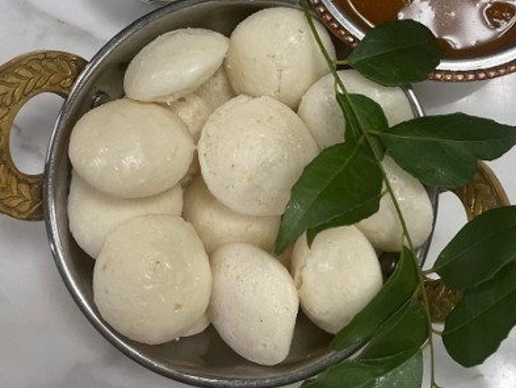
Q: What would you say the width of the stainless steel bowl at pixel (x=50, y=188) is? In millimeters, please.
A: about 140 millimeters
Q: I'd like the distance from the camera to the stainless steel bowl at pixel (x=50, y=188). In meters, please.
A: about 0.497 meters
